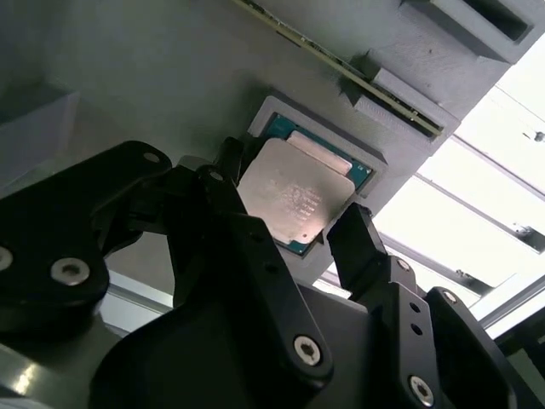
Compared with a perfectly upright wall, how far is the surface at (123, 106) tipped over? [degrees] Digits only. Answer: 90
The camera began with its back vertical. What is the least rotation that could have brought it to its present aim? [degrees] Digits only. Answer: 55
